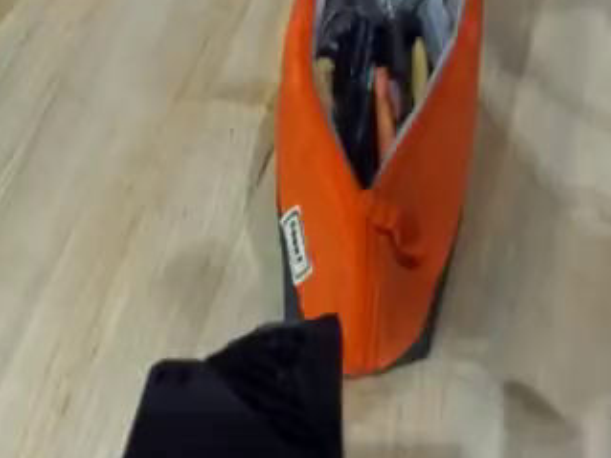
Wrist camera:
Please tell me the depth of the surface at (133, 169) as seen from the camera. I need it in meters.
About 0.420 m from the camera.
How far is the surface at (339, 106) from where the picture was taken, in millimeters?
The camera is 396 mm from the surface at (339, 106).
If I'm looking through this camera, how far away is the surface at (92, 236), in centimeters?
40.4 cm or so.
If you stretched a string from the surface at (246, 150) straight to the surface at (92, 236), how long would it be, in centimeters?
Looks like 10.2 cm.
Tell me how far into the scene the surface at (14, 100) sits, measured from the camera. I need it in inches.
The surface at (14, 100) sits about 17.3 in away.
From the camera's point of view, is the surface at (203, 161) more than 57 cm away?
No.
